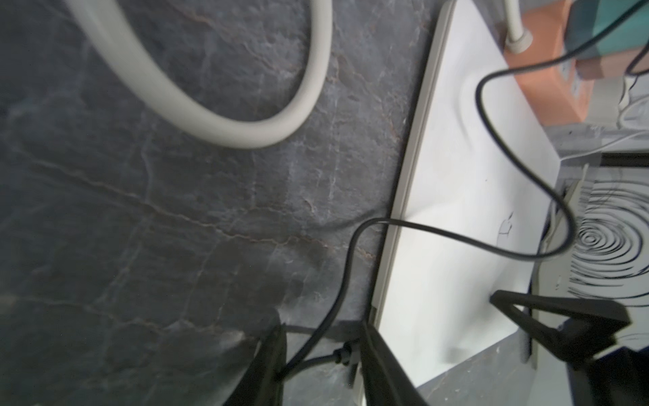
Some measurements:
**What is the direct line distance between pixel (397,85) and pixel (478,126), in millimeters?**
69 millimeters

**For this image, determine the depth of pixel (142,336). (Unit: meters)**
0.068 meters

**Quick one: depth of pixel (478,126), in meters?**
0.142 meters

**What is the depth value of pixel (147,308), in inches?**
2.7 inches

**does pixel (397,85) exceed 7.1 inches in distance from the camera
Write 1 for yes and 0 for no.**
0

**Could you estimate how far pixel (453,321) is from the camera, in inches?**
6.6 inches

